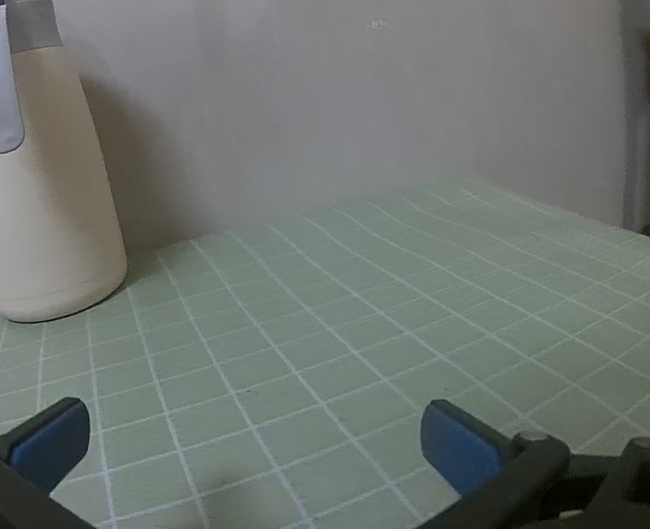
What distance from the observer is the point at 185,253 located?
485 mm

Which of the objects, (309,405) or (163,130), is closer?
(309,405)

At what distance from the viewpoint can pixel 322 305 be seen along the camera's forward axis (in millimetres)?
357

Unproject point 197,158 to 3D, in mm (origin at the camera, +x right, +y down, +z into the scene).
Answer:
(-127, -107, 510)

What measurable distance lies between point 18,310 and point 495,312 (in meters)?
0.352

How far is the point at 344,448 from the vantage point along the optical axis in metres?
0.223

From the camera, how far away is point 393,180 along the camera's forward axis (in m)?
0.612

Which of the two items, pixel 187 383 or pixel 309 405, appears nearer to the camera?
pixel 309 405

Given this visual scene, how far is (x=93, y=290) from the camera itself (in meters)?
0.385

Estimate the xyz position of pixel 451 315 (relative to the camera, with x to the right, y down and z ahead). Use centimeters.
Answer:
(8.1, 3.1, 32.7)

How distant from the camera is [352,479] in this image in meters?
0.205

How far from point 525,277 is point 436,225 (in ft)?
0.446

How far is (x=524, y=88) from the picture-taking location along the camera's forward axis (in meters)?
0.664

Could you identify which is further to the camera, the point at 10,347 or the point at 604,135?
the point at 604,135

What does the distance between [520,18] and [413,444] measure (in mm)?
626

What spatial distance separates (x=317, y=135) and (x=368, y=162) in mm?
71

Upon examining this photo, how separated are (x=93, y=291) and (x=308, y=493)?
0.265m

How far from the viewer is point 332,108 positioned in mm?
556

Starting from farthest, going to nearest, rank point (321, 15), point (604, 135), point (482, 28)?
point (604, 135), point (482, 28), point (321, 15)

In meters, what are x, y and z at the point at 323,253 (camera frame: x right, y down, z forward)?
(-0.001, -0.009, 0.451)

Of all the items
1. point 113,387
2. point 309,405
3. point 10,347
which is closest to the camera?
point 309,405

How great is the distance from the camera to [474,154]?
0.655 metres

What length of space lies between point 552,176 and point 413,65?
295 millimetres
